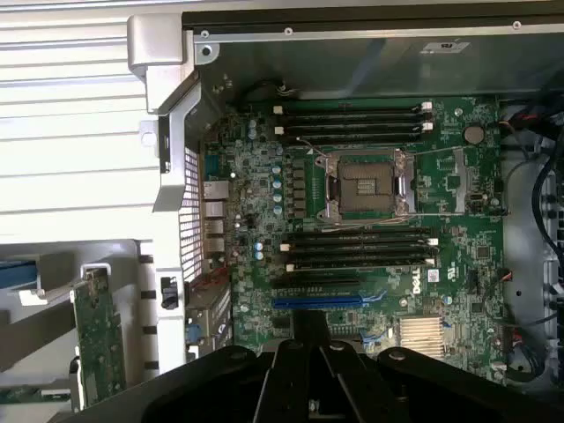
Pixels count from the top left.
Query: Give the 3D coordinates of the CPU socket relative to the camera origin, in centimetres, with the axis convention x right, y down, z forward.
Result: (8.7, -3.5, 35.4)
